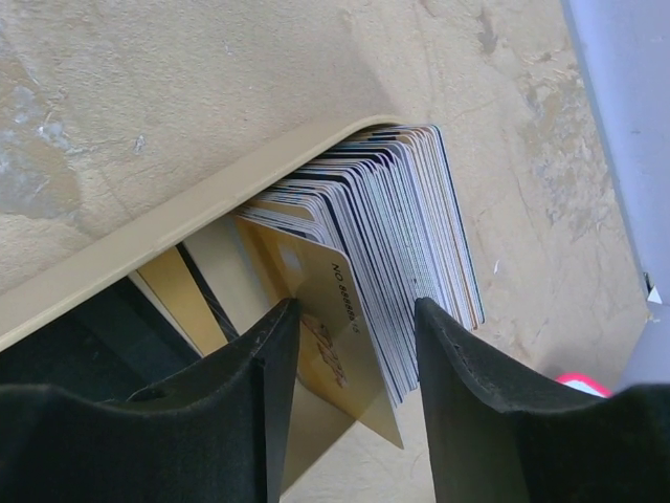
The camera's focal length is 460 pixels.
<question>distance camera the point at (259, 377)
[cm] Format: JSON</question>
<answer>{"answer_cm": 9.2}</answer>
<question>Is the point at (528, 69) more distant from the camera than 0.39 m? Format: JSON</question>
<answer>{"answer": false}</answer>
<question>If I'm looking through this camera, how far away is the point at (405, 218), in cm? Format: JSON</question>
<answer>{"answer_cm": 14.6}</answer>
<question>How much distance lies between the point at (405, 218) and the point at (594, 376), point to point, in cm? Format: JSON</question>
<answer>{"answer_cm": 37.7}</answer>
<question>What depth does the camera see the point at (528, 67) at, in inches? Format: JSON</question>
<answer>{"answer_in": 10.4}</answer>
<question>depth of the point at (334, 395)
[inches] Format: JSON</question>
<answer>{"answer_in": 7.3}</answer>
